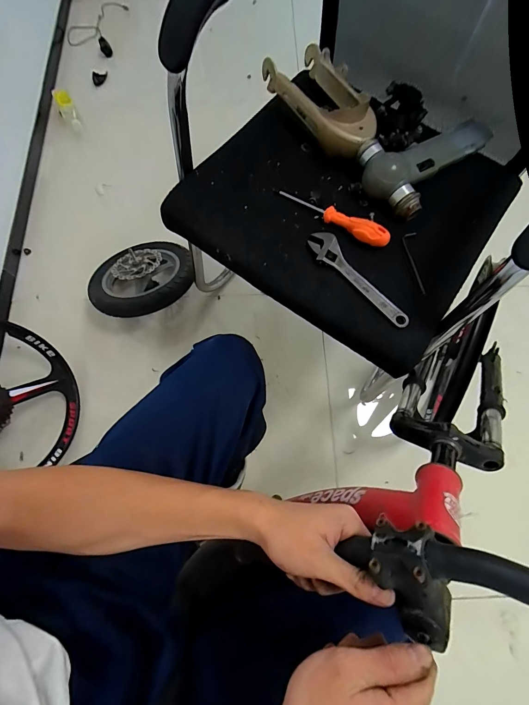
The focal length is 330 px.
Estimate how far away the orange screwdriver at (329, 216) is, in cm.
51.9
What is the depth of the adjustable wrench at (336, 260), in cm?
49.0
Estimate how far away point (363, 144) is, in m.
0.54
